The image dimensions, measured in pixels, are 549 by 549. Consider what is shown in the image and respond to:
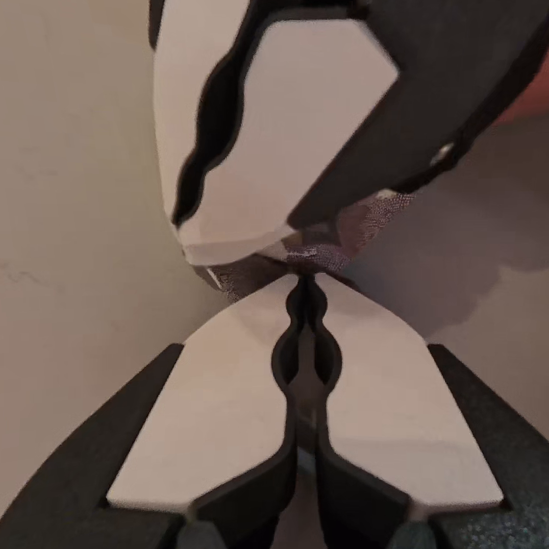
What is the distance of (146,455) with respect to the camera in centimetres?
7.0

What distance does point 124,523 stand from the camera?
0.06m

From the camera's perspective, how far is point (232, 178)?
4.07 inches

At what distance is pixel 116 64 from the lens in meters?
0.16

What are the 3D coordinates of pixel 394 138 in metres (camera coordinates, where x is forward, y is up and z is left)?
(0.072, 0.023, -0.021)

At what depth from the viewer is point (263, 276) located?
144 mm

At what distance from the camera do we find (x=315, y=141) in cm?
8.4

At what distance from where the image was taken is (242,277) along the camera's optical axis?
0.472ft

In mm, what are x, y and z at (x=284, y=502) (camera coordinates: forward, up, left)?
(72, -42, -2)

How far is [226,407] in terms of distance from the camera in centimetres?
7.8

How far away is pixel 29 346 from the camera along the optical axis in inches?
5.83

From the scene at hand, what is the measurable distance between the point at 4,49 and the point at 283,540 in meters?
0.20

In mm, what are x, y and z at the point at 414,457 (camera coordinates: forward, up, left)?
(65, -31, -24)
